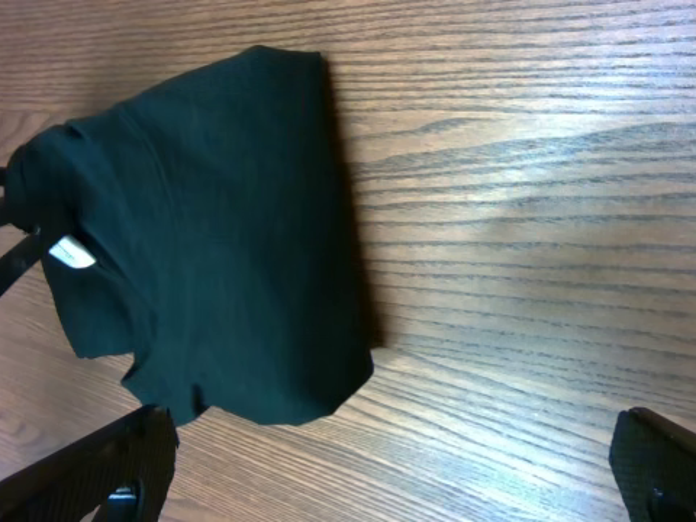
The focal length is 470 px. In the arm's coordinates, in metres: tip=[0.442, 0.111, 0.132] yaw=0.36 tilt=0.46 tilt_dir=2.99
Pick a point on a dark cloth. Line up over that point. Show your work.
Dark cloth: at (192, 179)
Where the gripper would land: (513, 278)
Gap right in the image ≈ -0.140 m
Gap up in the image ≈ 0.045 m
Image right, in the arm's axes = (cos(yaw), sin(yaw)) = (cos(0.36), sin(0.36)) = (0.936, 0.352)
Image up, in the arm's axes = (-sin(yaw), cos(yaw)) = (-0.352, 0.936)
Move = gap right × image right + gap up × image up = -0.140 × (0.936, 0.352) + 0.045 × (-0.352, 0.936) = (-0.147, -0.007) m
Target = tip + move = (0.442, 0.111) + (-0.147, -0.007) = (0.295, 0.104) m
Length of the move = √((-0.147)² + (-0.007)²) = 0.147 m
Lined up before moving (within 0.02 m)? 0.147 ≥ 0.02, so no
